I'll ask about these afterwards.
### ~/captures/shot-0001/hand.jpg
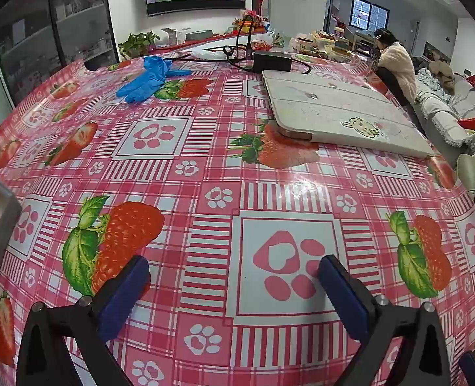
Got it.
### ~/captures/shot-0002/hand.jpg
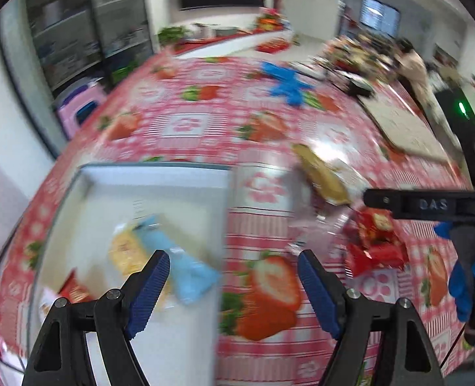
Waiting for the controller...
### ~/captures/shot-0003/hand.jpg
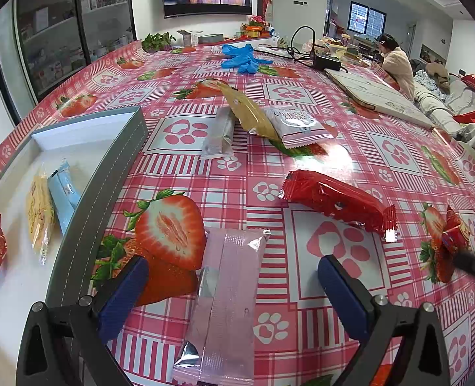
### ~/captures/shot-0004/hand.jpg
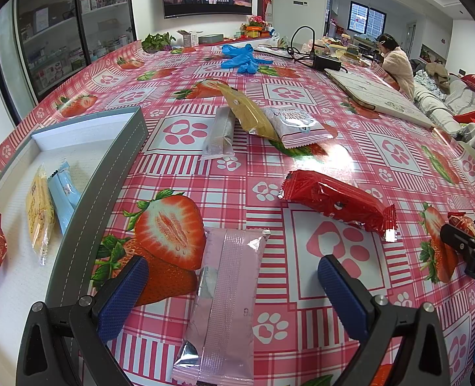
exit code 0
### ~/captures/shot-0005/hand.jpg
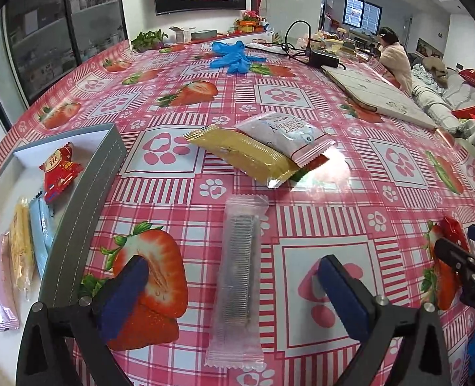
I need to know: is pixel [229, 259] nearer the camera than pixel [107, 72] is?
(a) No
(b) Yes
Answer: b
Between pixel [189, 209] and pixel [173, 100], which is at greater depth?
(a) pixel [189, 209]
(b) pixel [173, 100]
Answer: b
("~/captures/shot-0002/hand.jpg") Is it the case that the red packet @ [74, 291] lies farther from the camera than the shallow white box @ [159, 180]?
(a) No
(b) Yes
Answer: a
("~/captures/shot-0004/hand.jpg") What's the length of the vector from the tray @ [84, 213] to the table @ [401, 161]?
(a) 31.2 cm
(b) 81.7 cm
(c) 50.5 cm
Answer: a
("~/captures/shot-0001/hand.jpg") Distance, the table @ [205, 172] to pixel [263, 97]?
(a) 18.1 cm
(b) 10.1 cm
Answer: a
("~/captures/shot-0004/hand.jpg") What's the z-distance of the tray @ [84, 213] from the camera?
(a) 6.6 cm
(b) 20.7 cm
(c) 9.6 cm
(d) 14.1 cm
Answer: c
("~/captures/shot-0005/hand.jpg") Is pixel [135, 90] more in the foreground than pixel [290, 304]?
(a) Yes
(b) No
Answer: b
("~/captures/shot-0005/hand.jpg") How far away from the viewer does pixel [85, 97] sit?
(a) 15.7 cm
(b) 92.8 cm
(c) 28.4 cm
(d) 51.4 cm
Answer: c
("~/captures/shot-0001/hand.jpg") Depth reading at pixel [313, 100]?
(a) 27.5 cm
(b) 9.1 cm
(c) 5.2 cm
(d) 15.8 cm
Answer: a
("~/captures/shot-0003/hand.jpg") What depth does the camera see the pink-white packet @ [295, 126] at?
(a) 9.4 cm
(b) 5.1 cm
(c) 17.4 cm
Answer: c
